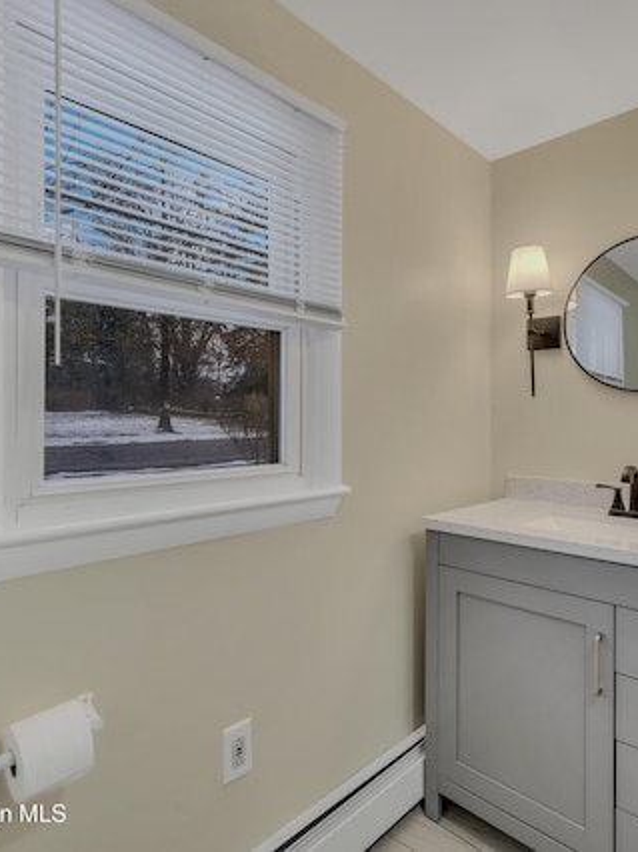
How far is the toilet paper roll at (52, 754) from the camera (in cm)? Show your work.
Opposite edges: (6, 768), (99, 729)
True size ≈ 16.9 cm
Size in the image = √((99 - 6)² + (768 - 729)²) = 101 px
Focal length ≈ 530 px
Depth = focal length · true size / size in the image = 530 · 16.9 / 101 = 88.7 cm
